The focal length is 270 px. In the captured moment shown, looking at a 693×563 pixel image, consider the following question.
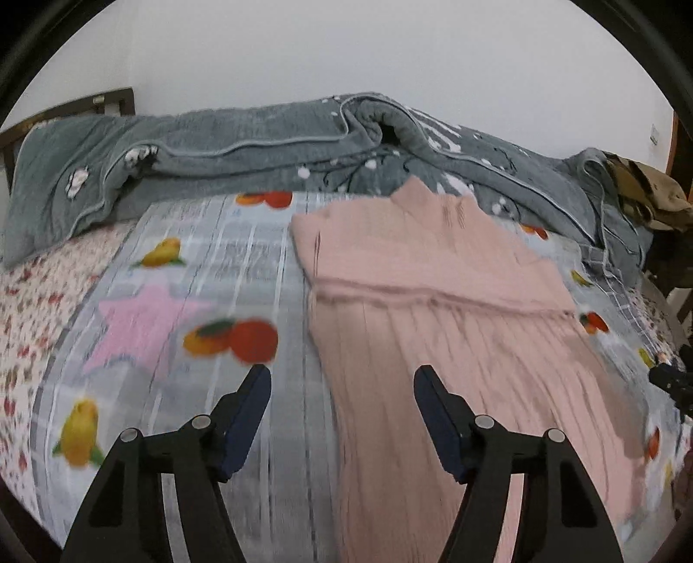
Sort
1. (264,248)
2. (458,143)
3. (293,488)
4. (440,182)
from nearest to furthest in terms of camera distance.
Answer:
1. (293,488)
2. (264,248)
3. (440,182)
4. (458,143)

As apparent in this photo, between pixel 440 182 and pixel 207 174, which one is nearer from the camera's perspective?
pixel 207 174

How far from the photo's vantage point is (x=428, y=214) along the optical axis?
1.205 ft

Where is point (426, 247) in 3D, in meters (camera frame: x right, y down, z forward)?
(0.114, -0.073, 0.342)

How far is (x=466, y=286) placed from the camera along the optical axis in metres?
0.287

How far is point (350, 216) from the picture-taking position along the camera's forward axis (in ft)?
1.153

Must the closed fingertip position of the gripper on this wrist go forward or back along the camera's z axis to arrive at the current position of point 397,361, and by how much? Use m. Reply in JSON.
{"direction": "forward", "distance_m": 0.081}

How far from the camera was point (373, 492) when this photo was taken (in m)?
0.130

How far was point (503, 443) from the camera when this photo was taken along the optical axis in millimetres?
61

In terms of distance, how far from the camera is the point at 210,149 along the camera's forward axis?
0.349 metres

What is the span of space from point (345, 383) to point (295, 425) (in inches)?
2.00

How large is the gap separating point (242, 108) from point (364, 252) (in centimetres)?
45.7

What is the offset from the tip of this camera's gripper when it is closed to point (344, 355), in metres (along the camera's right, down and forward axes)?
(0.003, 0.009, 0.083)

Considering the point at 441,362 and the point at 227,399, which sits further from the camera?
the point at 441,362

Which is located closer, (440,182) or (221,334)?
(221,334)

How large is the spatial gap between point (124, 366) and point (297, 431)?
157 millimetres

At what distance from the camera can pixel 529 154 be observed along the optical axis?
0.572m

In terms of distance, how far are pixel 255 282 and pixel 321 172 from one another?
9.28 inches

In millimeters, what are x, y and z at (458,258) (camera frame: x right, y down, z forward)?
(159, -59, 336)

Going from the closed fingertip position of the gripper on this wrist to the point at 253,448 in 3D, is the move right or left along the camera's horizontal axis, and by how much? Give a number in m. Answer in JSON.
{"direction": "left", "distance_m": 0.056}

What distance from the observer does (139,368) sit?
0.548 feet

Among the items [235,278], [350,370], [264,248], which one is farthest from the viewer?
[264,248]

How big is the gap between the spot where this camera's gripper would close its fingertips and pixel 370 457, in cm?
6.9

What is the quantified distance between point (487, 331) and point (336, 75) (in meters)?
0.780

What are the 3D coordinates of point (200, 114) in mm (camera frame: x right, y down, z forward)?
(-301, -398, 404)

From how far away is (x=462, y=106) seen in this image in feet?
1.929

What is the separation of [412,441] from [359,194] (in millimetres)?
373
